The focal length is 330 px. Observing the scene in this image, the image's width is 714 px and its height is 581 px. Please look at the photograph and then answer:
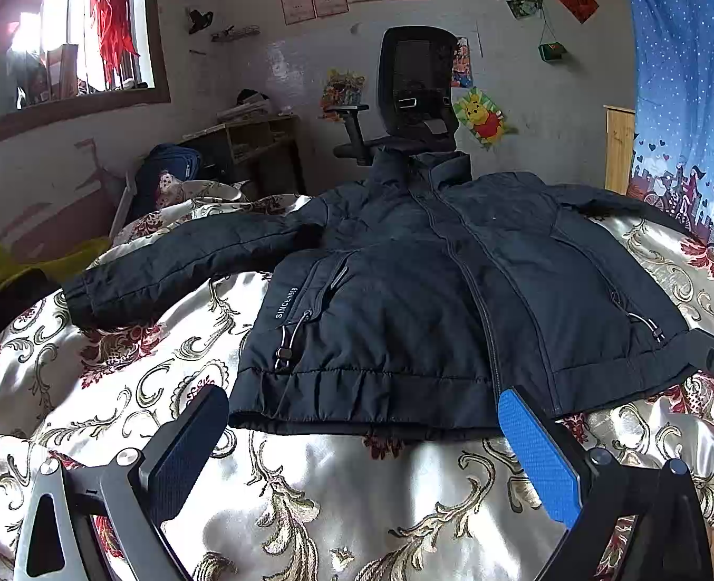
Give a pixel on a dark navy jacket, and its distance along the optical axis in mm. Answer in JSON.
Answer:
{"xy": [422, 298], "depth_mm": 288}

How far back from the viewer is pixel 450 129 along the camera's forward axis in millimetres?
1275

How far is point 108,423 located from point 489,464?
0.383 metres

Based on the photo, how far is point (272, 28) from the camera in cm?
160.9

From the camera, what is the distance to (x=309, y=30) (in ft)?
5.334

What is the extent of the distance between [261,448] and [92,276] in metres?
0.441

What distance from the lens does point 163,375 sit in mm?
322

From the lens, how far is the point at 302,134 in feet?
6.637

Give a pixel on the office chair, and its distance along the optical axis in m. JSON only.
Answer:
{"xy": [415, 85], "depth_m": 1.139}

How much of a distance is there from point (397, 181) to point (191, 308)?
512mm

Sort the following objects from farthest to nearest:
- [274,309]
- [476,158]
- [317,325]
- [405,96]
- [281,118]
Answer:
[476,158] > [281,118] > [405,96] > [274,309] > [317,325]

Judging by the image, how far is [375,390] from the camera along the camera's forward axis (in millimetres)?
227

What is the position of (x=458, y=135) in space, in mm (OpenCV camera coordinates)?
(685, -1057, 1959)

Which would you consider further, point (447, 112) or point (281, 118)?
point (281, 118)

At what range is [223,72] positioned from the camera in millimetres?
1652

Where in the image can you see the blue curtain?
(696, 85)

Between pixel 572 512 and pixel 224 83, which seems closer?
pixel 572 512

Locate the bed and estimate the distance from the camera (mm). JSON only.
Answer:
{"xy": [369, 508], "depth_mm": 175}

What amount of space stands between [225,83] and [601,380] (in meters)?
2.326

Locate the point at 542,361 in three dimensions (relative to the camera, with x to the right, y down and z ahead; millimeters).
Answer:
(127, 48, 192)

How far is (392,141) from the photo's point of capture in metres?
1.253
